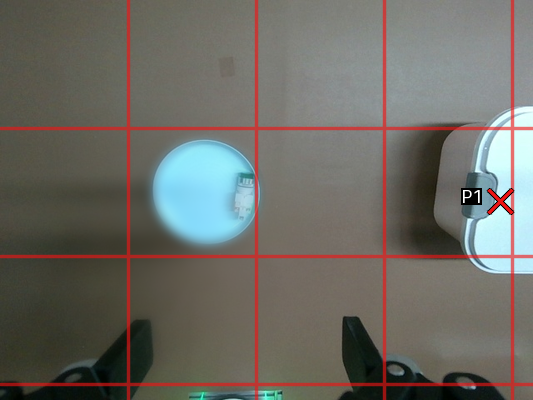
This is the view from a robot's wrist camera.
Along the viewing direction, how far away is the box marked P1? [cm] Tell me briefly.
Somewhere near 44.5 cm.
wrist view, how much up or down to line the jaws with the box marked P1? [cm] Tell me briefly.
Target offset 4.1 cm up.
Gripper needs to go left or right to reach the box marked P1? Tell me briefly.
Hmm, right.
